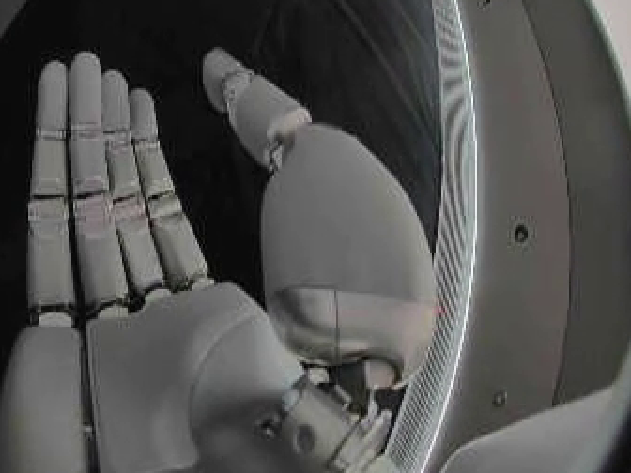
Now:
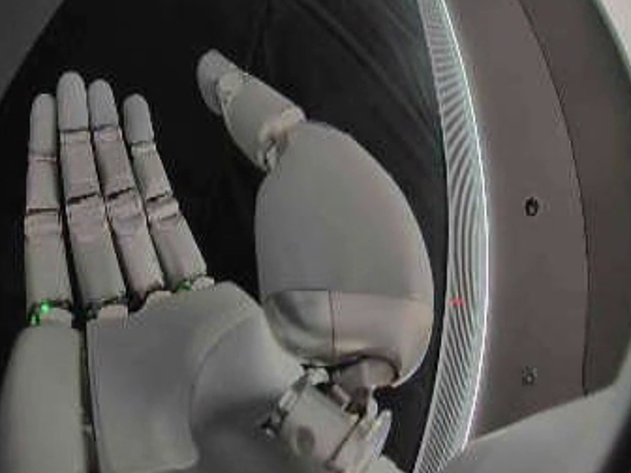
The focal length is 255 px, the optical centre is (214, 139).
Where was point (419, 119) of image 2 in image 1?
[422, 123]
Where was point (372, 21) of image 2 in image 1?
[386, 18]
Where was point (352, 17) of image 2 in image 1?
[367, 10]
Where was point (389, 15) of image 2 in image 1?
[404, 16]
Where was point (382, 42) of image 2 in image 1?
[394, 40]
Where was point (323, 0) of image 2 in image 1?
out of view
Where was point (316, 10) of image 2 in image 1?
out of view
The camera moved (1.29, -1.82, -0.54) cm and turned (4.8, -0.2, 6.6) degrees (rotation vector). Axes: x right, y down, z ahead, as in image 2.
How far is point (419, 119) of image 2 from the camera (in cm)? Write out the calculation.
In image 1: (422, 123)
Lens distortion: too large to triangulate
Depth by eye: about 141.3 cm
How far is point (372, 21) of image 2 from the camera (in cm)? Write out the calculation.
In image 1: (386, 18)
Lens distortion: too large to triangulate
Depth by eye: about 131.5 cm
